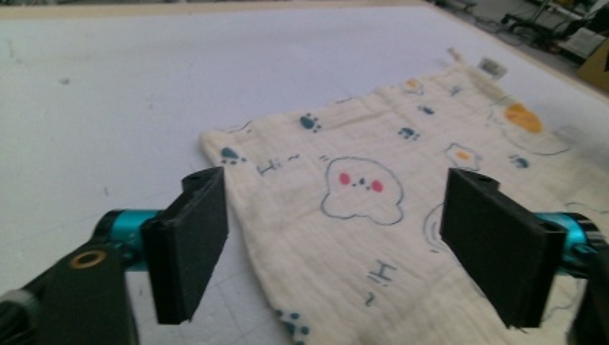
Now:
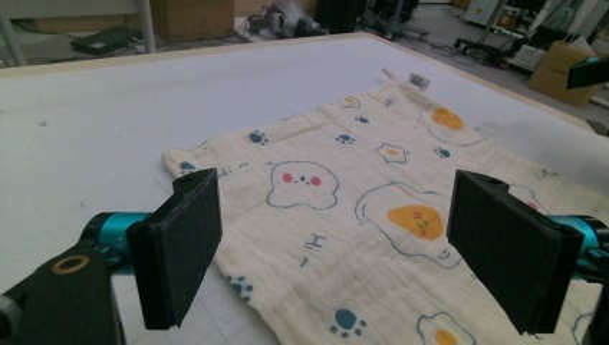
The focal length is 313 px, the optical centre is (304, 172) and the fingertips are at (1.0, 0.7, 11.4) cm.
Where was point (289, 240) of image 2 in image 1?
[349, 266]
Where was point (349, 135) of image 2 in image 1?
[413, 129]
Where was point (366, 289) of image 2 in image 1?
[444, 343]
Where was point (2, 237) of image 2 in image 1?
[12, 226]
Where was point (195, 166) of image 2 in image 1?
[238, 155]
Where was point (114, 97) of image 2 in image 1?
[145, 54]
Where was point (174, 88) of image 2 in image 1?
[213, 50]
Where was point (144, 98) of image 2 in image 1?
[179, 59]
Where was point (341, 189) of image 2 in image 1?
[406, 199]
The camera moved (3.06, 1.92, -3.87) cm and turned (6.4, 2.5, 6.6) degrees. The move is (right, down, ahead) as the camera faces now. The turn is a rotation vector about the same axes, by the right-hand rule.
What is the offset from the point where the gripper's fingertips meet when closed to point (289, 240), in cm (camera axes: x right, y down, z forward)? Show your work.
Same point in image 1: (349, 266)
Lens distortion: small
With the camera's turn undone = (349, 266) rotated by (-6.4, -2.5, -6.6) degrees = (350, 299)
Disparity in x = 350 - 289 = 61 px
Pixels from centre = 350 - 304 = 46 px
Depth = (focal length * move right - pixels from centre * move ahead) / disparity = (313 * 3.06 - 46 * (-3.87)) / 61 = (957.78 - (-178.02)) / 61 = 1135.8 / 61 = 18.6 cm
Right of the camera = (x - centre x) * depth / focal length = (289 - 304) * 18.6 / 313 = -0.9 cm
Down from the camera = (y - centre y) * depth / focal length = (240 - 172) * 18.6 / 313 = 4.0 cm
Offset = (right, down, depth) - fingertips = (-0.9, 4.0, 18.6) - (1.0, 0.7, 11.4) = (-1.9, 3.3, 7.2) cm
Between the fingers? no
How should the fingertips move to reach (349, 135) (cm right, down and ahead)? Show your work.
Same point in image 1: (413, 129)
Lens distortion: small
With the camera's turn undone = (413, 129) rotated by (-6.4, -2.5, -6.6) degrees = (393, 153)
Disparity in x = 393 - 349 = 44 px
Pixels from centre = 393 - 304 = 89 px
Depth = (focal length * move right - pixels from centre * move ahead) / disparity = (313 * 3.06 - 89 * (-3.87)) / 44 = (957.78 - (-344.43)) / 44 = 1302.21 / 44 = 29.6 cm
Right of the camera = (x - centre x) * depth / focal length = (349 - 304) * 29.6 / 313 = 4.3 cm
Down from the camera = (y - centre y) * depth / focal length = (135 - 172) * 29.6 / 313 = -3.5 cm
Offset = (right, down, depth) - fingertips = (4.3, -3.5, 29.6) - (1.0, 0.7, 11.4) = (3.3, -4.2, 18.2) cm
Between the fingers? no
